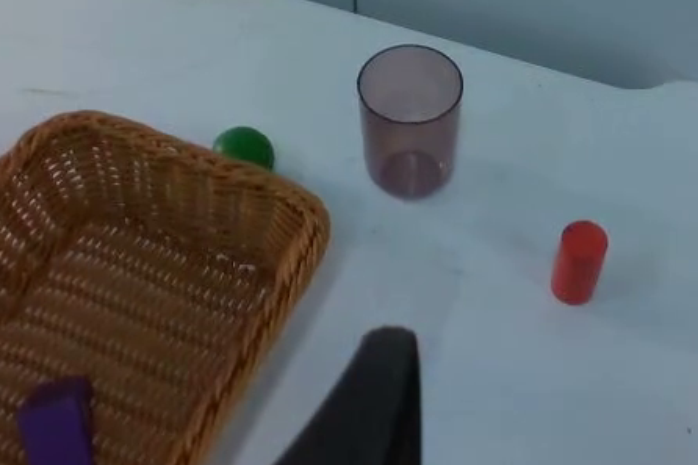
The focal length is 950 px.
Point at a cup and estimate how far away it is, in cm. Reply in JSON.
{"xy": [409, 82], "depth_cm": 65.6}
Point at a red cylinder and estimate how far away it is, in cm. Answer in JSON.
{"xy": [582, 246], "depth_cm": 59.2}
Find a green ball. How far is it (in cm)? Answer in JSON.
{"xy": [246, 144], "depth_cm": 65.8}
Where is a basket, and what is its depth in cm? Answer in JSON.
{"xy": [141, 262], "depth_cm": 62.8}
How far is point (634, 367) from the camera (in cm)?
61.0
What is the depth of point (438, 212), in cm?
67.8
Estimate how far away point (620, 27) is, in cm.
75.9
